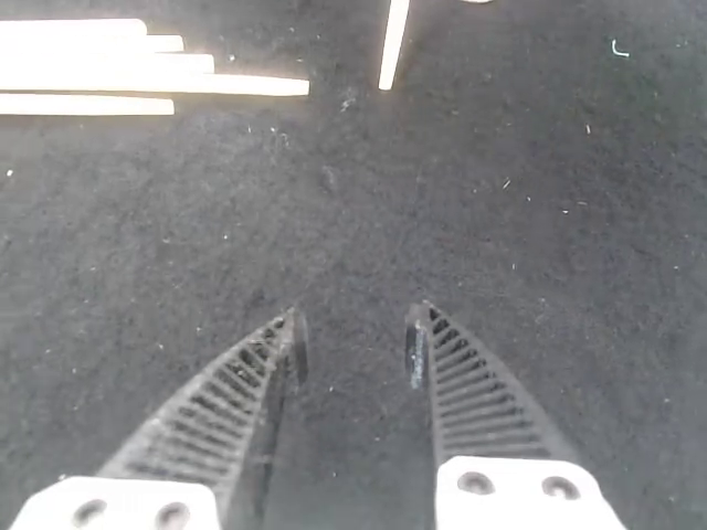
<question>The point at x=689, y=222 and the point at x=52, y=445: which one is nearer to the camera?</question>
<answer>The point at x=52, y=445.</answer>
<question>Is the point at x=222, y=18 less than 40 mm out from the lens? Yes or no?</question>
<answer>No.</answer>
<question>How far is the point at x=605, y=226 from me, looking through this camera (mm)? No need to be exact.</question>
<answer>Roughly 104 mm.</answer>
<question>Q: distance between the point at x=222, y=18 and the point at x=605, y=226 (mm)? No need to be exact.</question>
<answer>Roughly 89 mm.</answer>
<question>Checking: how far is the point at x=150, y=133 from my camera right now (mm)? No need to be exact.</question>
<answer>Roughly 93 mm.</answer>
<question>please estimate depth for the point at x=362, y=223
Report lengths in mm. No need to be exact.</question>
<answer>Roughly 96 mm.</answer>
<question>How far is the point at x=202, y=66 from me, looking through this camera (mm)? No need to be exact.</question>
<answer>Roughly 98 mm.</answer>
